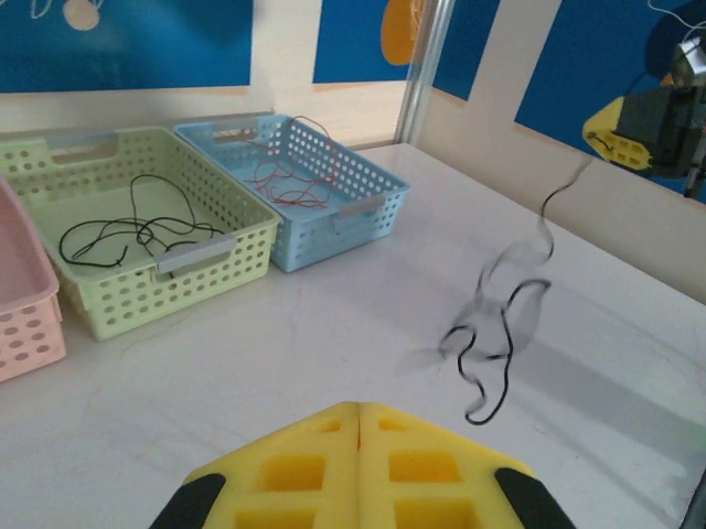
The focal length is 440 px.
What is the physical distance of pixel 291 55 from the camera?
2.349ft

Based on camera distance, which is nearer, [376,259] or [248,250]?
[248,250]

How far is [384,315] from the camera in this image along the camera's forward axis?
0.498 m

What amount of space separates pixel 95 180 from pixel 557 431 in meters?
0.628

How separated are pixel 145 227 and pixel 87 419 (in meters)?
0.270

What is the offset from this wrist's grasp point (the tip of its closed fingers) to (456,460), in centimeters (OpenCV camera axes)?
(1.5, -0.4, -2.5)

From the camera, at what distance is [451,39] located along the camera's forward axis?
0.862m

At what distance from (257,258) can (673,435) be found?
46.5 centimetres

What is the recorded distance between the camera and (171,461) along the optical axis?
323mm

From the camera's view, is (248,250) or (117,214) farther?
(117,214)

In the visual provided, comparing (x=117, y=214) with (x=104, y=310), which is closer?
(x=104, y=310)

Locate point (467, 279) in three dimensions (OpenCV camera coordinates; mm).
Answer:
(153, 21, 585)

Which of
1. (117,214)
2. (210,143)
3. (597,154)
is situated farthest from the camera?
(597,154)

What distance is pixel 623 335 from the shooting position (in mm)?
547

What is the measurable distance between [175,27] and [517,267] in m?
0.583

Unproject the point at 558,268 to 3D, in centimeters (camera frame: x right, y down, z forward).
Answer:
(31.0, 0.7, 65.3)

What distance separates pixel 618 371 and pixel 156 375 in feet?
1.605

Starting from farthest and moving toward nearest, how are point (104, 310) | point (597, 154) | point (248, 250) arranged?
point (597, 154) → point (248, 250) → point (104, 310)

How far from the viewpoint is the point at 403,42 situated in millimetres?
860

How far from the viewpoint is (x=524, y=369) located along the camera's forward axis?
467mm

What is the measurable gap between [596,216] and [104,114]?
2.575 ft

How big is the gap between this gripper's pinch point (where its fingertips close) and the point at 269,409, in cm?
30.3

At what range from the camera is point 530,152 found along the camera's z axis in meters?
0.804

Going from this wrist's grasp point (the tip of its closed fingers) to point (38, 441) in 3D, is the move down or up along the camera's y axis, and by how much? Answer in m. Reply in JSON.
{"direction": "down", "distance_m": 0.096}

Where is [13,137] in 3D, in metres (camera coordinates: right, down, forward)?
(-0.419, -0.156, 0.529)

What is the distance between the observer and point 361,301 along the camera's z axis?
0.510 m

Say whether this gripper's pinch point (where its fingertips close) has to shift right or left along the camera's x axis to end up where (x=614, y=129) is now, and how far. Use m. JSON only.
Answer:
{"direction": "right", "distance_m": 0.218}
